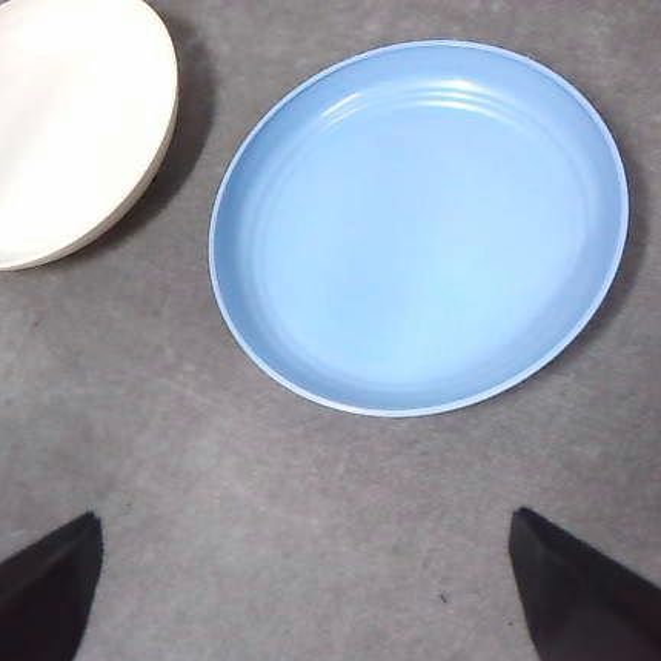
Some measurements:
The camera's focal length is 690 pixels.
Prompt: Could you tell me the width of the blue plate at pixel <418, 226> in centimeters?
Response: 19.9 cm

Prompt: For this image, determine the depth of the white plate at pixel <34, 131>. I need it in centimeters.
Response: 44.4 cm

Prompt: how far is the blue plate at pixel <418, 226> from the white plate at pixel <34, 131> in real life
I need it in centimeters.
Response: 25.9 cm

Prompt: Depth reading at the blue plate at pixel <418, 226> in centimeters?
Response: 35.8 cm

